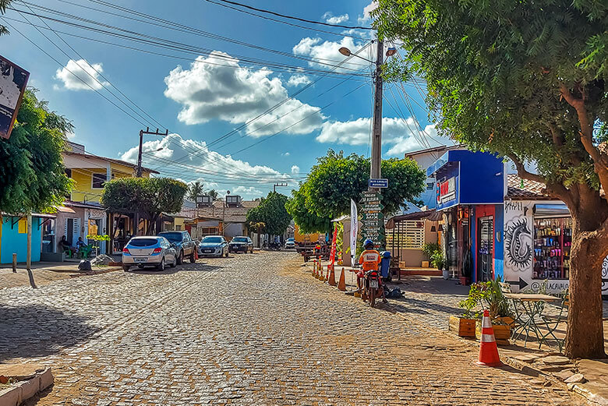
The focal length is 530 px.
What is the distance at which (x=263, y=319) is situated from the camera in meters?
10.8

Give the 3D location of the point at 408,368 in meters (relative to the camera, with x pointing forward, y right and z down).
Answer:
(7.08, 1.41, 2.23)

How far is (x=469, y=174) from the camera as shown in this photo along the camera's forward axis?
17.5 metres

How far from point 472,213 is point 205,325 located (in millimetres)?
13118

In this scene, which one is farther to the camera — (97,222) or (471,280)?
(97,222)

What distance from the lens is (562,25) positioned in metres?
5.83

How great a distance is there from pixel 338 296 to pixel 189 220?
158 feet

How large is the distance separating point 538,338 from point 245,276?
576 inches

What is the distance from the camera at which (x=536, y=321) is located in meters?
11.0

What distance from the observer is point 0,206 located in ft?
40.3

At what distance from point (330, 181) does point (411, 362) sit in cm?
1876

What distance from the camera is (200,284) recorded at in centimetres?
1825

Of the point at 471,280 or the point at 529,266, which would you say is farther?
the point at 471,280

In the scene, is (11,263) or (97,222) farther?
(97,222)

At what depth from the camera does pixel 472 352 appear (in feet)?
27.2

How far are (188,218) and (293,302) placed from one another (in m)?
48.4

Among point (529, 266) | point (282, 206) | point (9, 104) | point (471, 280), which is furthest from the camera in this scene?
point (282, 206)

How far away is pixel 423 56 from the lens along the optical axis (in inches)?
305

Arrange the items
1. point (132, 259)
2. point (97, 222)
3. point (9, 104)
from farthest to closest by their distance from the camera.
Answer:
point (97, 222), point (132, 259), point (9, 104)

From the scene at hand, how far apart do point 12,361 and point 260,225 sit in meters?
60.2

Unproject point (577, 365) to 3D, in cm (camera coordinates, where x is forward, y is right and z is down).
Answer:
(716, 373, 222)

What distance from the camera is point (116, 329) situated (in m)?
9.51

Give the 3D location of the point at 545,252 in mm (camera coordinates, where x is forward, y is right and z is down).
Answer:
(16688, 7646, 1581)
